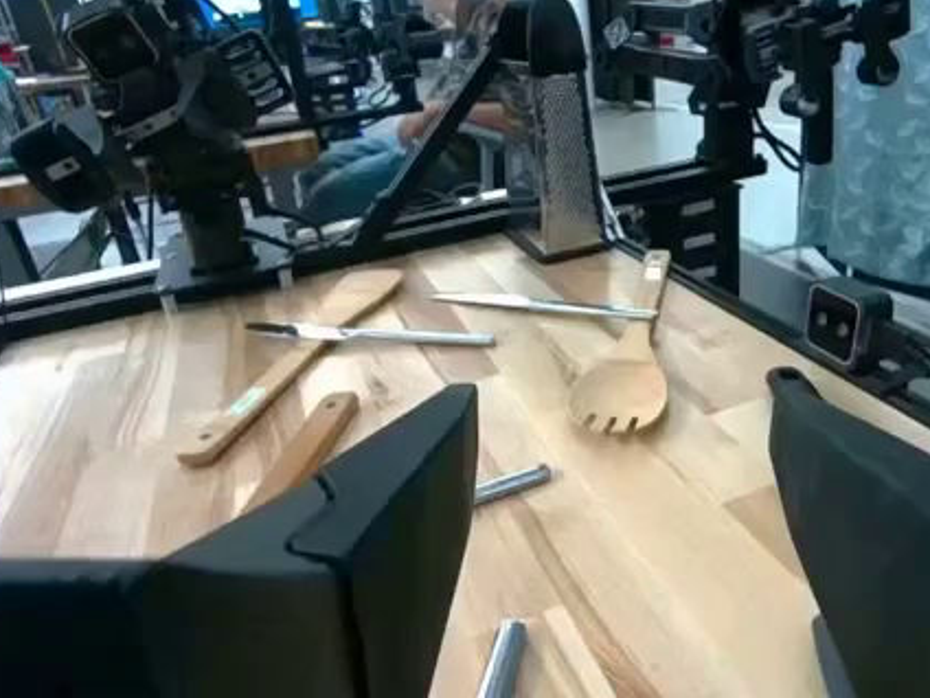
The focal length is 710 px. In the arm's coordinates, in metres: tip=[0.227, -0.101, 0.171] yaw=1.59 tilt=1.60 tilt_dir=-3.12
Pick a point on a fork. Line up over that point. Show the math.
Fork: at (617, 383)
Where the gripper would land: below the picture
Offset right in the picture ~ 0.006 m
Offset up in the picture ~ 0.325 m
Picture right, in the arm's axes = (cos(yaw), sin(yaw)) = (cos(1.59), sin(1.59)) = (-0.019, 1.000)
Picture up, in the arm's axes = (-sin(yaw), cos(yaw)) = (-1.000, -0.019)
Move = offset right * picture right + offset up * picture up = 0.006 * (-0.019, 1.000) + 0.325 * (-1.000, -0.019) = (-0.325, 0.000) m
Goal = tip + move = (0.227, -0.101) + (-0.325, 0.000) = (-0.098, -0.101) m
Length of the move = sqrt((-0.325)**2 + 0.000**2) = 0.325 m
Lined up already (within 0.02 m)? 0.325 >= 0.02, so no
